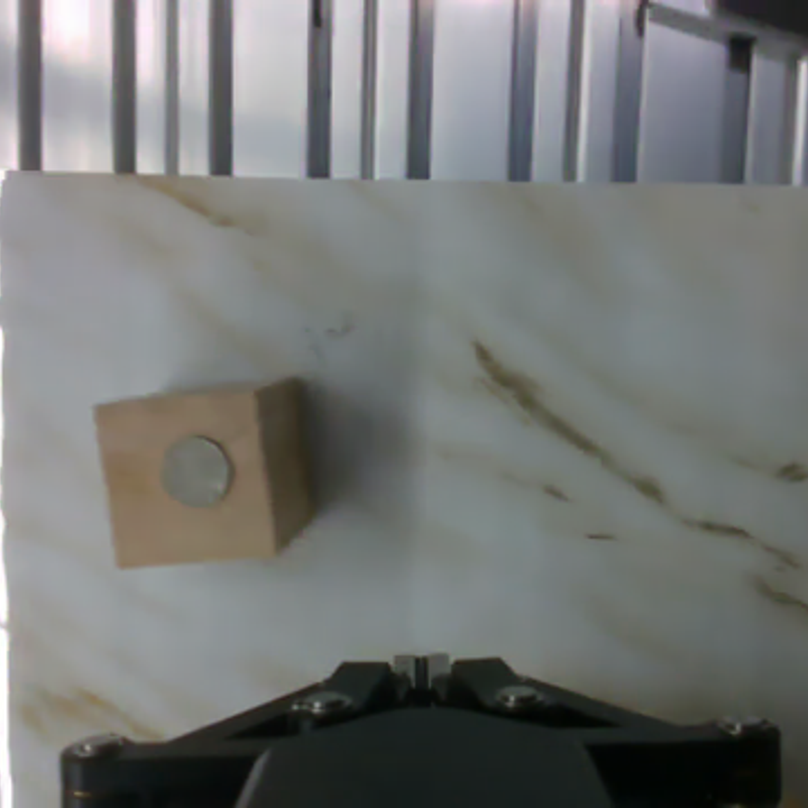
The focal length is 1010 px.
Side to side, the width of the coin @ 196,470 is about 2.5 centimetres.
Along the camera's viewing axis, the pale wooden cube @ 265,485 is 35.2 centimetres out.
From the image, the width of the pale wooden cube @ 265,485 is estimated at 7.7 centimetres.
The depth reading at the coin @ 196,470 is 35.3 centimetres.
